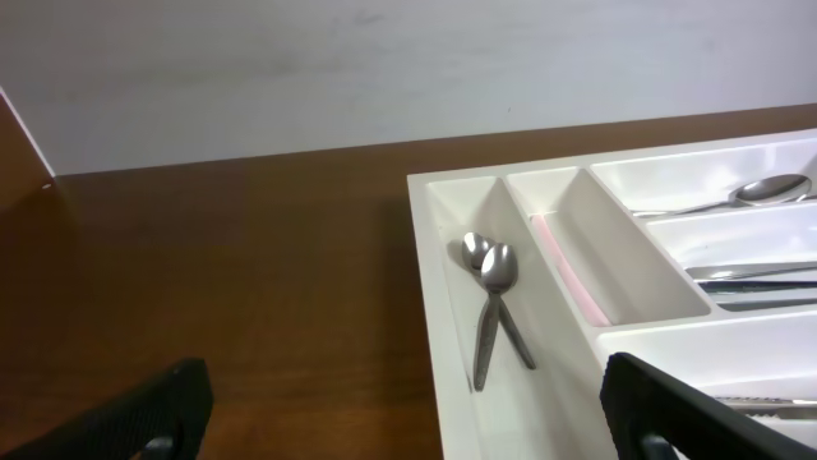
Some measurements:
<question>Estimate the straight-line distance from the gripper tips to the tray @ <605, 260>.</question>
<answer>31.1cm.</answer>
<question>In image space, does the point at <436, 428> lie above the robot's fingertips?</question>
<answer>No.</answer>
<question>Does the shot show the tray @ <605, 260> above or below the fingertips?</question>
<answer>Above.</answer>
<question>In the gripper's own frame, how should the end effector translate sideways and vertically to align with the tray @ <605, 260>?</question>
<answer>16.9cm to the right, 10.7cm down.</answer>
